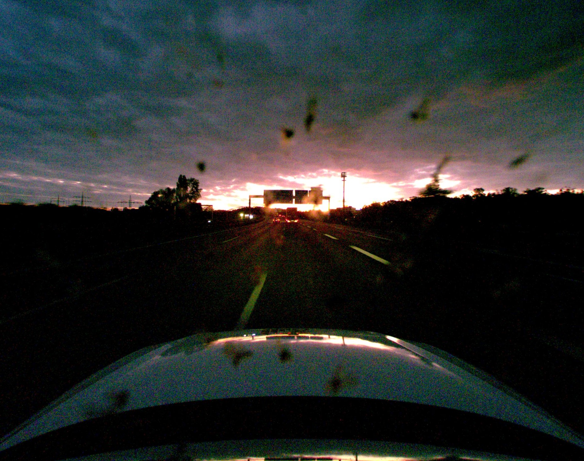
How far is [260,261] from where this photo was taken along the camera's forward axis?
10.6 metres

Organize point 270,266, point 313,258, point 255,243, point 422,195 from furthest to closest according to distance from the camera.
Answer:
point 422,195 > point 255,243 > point 313,258 > point 270,266

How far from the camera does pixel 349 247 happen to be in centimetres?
1488

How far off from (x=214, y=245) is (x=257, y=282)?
414 inches

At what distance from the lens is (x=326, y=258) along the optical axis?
1107 centimetres

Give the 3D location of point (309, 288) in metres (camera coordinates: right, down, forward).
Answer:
(0.38, 1.22, 6.45)

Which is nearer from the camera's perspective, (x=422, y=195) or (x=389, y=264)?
(x=389, y=264)

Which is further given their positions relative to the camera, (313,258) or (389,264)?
(313,258)

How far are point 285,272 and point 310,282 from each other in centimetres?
138

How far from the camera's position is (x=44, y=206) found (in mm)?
45727

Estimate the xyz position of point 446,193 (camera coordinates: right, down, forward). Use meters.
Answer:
(17.61, -4.18, 34.51)

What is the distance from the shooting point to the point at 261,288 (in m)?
6.45

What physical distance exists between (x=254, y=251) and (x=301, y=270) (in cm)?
538

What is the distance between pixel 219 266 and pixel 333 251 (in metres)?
5.73

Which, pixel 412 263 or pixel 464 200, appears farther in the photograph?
pixel 464 200

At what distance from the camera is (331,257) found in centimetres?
1148

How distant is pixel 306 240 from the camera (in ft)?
65.3

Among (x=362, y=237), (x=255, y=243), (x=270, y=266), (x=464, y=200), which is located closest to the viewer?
(x=270, y=266)

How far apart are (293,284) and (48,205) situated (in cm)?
5892

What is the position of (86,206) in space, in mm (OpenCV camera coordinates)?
(-39145, -4450, 55054)

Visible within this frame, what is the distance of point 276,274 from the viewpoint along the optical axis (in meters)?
8.07

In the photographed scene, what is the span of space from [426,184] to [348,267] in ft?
100

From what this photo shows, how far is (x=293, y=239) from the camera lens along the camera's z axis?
68.5 feet
